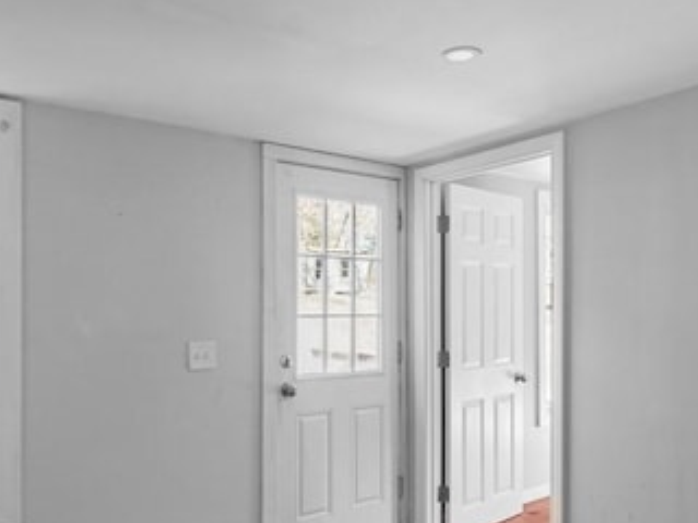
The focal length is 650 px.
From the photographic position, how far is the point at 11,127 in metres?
2.54

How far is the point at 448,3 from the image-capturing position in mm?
1859

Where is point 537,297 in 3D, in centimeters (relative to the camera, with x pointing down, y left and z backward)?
(26, -128, -454)

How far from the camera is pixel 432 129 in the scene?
3.12 meters

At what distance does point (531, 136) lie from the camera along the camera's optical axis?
3.16 meters

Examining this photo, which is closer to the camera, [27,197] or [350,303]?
[27,197]

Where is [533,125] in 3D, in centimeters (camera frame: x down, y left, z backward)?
(-61, -82, -304)

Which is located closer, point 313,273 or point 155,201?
point 155,201

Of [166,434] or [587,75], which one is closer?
[587,75]

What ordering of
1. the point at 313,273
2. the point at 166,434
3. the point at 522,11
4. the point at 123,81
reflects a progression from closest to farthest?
the point at 522,11 → the point at 123,81 → the point at 166,434 → the point at 313,273

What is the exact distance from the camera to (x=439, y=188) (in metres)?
3.82

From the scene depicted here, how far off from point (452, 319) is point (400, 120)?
4.32 ft

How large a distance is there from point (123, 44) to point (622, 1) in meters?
1.48

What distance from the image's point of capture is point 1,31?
197 centimetres

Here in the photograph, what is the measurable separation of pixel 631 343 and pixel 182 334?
1933 mm

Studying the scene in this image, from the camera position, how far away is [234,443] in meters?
3.11

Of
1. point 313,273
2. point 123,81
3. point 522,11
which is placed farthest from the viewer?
point 313,273

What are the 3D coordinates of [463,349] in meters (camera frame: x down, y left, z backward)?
(0.52, -0.66, -3.85)

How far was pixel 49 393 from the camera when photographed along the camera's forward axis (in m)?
2.57

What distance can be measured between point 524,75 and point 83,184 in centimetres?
180

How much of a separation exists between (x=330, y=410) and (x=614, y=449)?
55.8 inches

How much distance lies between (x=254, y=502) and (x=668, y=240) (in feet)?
7.19

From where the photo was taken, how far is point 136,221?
9.38 feet
